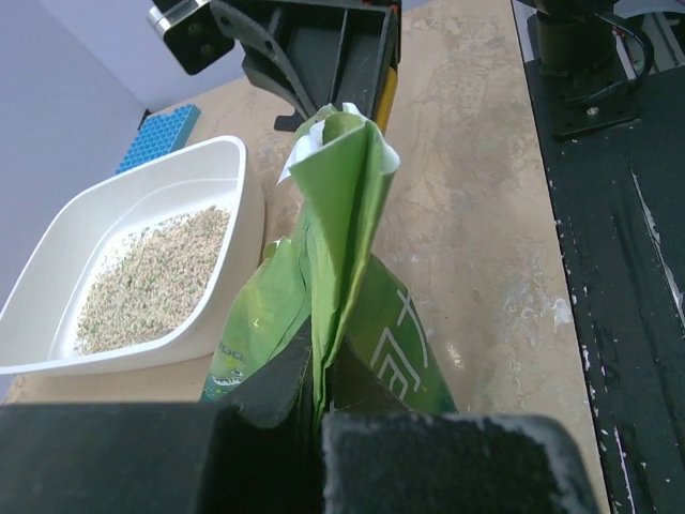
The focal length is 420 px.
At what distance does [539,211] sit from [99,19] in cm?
82.7

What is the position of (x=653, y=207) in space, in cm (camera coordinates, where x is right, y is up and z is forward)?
(23.1, 4.0, 31.3)

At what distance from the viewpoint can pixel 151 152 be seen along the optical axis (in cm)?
71.3

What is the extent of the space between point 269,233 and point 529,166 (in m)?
0.291

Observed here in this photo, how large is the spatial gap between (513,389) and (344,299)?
0.809 ft

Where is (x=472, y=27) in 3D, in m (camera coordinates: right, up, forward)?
(0.161, 0.304, 0.538)

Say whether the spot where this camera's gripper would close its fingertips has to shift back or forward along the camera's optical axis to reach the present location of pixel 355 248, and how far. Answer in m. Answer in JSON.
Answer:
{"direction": "back", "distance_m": 0.051}

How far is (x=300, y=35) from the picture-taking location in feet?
0.740

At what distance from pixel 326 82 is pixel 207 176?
382 mm

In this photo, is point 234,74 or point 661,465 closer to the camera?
point 661,465

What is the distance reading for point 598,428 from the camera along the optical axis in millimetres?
262

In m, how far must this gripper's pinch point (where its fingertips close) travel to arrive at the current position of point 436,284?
0.236

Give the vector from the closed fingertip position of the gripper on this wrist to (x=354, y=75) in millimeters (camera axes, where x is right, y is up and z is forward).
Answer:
(11, 121, 68)

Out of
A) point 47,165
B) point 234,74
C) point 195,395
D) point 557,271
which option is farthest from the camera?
point 234,74

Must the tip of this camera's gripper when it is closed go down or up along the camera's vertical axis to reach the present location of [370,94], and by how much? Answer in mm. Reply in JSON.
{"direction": "up", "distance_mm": 109}

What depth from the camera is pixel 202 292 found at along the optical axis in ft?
1.593

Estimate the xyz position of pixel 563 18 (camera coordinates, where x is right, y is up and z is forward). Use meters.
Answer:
(0.186, 0.210, 0.358)

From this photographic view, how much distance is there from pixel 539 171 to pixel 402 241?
0.141m

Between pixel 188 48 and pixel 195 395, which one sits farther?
pixel 195 395

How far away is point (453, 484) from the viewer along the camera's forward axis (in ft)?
0.099

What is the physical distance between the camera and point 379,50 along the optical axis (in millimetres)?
212

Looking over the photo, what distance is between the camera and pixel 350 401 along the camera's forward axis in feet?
0.260

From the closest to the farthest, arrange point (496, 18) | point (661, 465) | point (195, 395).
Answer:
1. point (661, 465)
2. point (195, 395)
3. point (496, 18)

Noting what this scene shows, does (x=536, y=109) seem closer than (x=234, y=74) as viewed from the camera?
Yes

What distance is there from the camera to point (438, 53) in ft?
1.773

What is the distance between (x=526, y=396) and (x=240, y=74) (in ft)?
2.434

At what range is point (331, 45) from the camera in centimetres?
22.1
